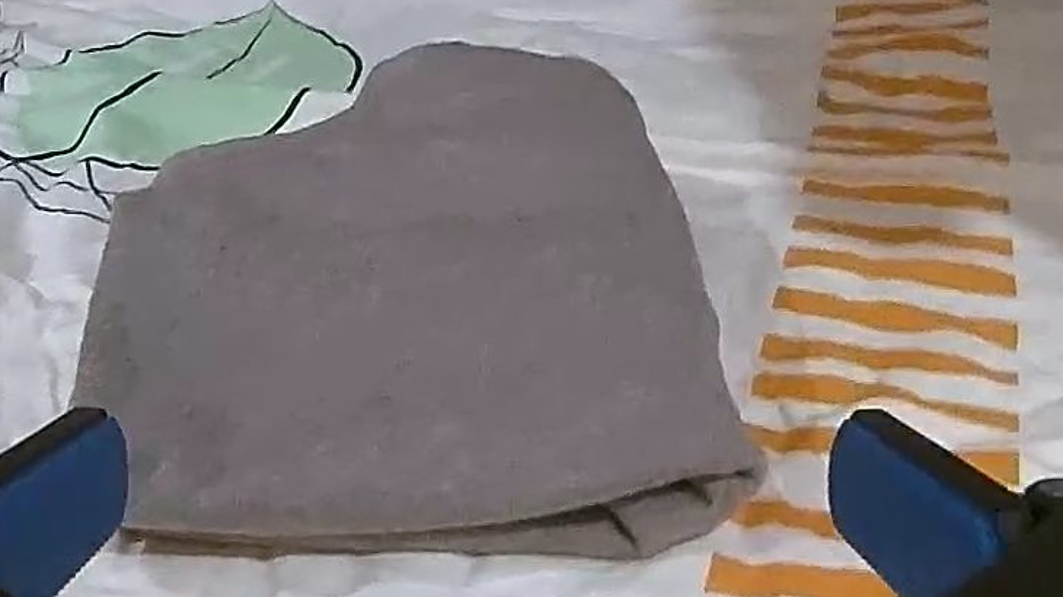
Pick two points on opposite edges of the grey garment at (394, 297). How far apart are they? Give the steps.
Real size ≈ 19.4 cm
Edge pixels: (95, 291), (710, 304)
Apparent size = sqrt((710 - 95)^2 + (304 - 291)^2) = 615 px
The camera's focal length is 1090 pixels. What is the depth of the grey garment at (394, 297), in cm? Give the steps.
Distance = focal length * real size / apparent size = 1090 * 19.4 / 615 = 34.4 cm
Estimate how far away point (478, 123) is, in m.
0.419
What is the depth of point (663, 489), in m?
0.307
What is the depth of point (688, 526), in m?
0.302
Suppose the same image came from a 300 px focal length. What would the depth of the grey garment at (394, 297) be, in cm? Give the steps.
Distance = focal length * real size / apparent size = 300 * 19.4 / 615 = 9.5 cm
